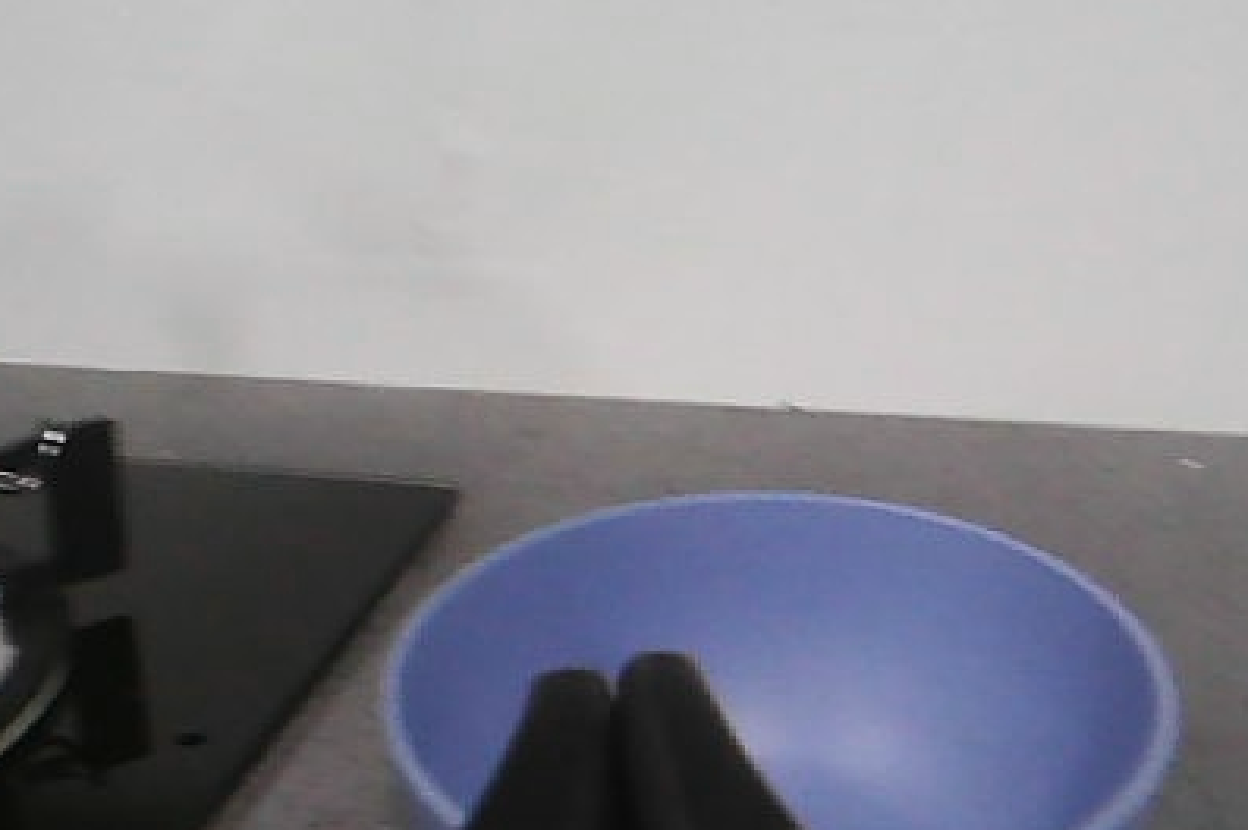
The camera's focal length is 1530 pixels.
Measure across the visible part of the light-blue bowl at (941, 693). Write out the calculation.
Real size ≈ 14.7 cm
Edges: (423, 607), (1141, 815)
Size in pixels = √((1141 − 423)² + (815 − 607)²) = 748 px
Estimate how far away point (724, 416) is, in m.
0.616
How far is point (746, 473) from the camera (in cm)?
56.2
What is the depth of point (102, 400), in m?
0.641
